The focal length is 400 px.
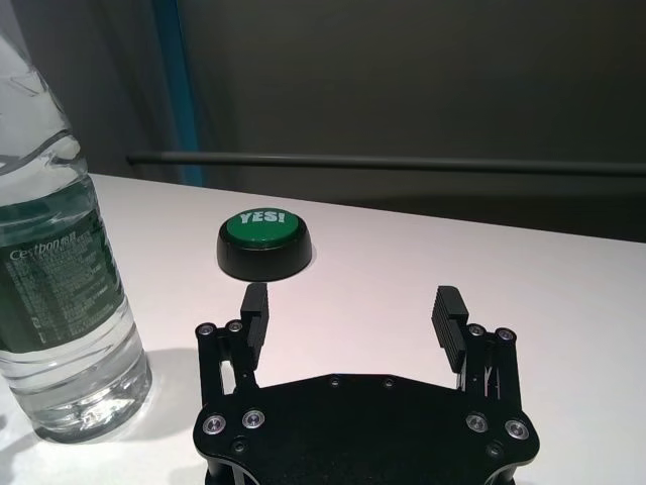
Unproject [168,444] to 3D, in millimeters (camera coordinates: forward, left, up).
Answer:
(216, 86, -108)

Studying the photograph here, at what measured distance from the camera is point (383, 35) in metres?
0.74

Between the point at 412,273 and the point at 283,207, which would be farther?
the point at 283,207

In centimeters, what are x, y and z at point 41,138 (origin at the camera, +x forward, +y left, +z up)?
(15.4, 11.1, 4.2)

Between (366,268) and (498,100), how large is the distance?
22.90 inches

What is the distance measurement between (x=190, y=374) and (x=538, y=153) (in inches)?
31.38

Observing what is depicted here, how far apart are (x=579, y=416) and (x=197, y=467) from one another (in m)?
0.21

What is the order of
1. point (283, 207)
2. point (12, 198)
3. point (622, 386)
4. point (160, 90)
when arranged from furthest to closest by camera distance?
point (160, 90)
point (283, 207)
point (622, 386)
point (12, 198)

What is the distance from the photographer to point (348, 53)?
2.531 feet

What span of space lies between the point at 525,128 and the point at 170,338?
767 millimetres

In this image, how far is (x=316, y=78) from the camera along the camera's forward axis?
80.9cm

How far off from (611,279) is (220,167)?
824 mm

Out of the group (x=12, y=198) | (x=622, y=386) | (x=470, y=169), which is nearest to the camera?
(x=12, y=198)

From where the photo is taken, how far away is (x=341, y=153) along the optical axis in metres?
0.88

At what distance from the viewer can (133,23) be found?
0.75 meters

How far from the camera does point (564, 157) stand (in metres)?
0.79

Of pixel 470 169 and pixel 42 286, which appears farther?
pixel 470 169

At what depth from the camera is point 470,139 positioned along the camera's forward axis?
81.1 cm

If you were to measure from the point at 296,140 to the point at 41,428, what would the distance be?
0.76 m

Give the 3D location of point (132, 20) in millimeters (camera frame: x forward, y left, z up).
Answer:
(752, 368, 431)

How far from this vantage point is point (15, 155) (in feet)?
0.47

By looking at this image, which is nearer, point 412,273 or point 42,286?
point 42,286

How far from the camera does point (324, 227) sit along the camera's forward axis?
0.43m
